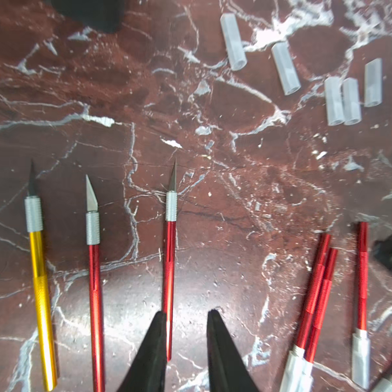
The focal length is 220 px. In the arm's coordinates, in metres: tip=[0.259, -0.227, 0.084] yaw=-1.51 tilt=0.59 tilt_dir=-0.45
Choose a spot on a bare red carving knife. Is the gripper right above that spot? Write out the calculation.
Bare red carving knife: at (170, 265)
Going straight down, the gripper lands at: (156, 271)
Error right in the picture: about 0.010 m
Error up in the picture: about 0.004 m
Picture right, in the arm's axes = (cos(yaw), sin(yaw)) = (cos(-1.51), sin(-1.51)) = (0.061, -0.998)
Picture up, in the arm's axes = (-sin(yaw), cos(yaw)) = (0.998, 0.061)
Move = error right * picture right + error up * picture up = 0.010 * (0.061, -0.998) + 0.004 * (0.998, 0.061) = (0.005, -0.010) m
Target = tip + move = (0.259, -0.227) + (0.005, -0.010) = (0.264, -0.237) m
Distance to move = sqrt(0.005^2 + (-0.010)^2) = 0.011 m
Lined up (within 0.02 m)? 0.011 < 0.02, so yes
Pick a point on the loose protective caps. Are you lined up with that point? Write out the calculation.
Loose protective caps: at (351, 102)
Going straight down, the gripper lands at: (156, 271)
Error right in the picture: about 0.184 m
Error up in the picture: about 0.135 m
Picture right, in the arm's axes = (cos(yaw), sin(yaw)) = (cos(-1.51), sin(-1.51)) = (0.061, -0.998)
Picture up, in the arm's axes = (-sin(yaw), cos(yaw)) = (0.998, 0.061)
Move = error right * picture right + error up * picture up = 0.184 * (0.061, -0.998) + 0.135 * (0.998, 0.061) = (0.146, -0.175) m
Target = tip + move = (0.259, -0.227) + (0.146, -0.175) = (0.405, -0.402) m
Distance to move = sqrt(0.146^2 + (-0.175)^2) = 0.228 m
Lined up (within 0.02 m)? 0.228 >= 0.02, so no
